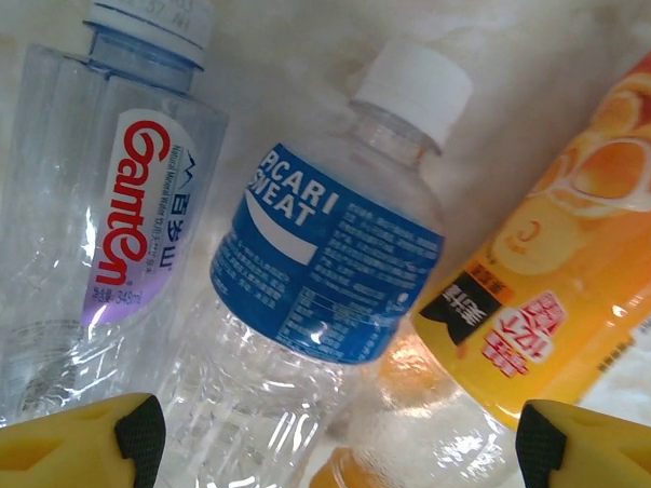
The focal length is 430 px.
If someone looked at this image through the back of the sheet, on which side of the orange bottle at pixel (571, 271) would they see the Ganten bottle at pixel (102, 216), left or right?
right
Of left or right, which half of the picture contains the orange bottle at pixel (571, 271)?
right
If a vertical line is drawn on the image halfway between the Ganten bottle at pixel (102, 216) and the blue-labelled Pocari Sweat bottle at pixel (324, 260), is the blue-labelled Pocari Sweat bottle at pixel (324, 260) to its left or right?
right
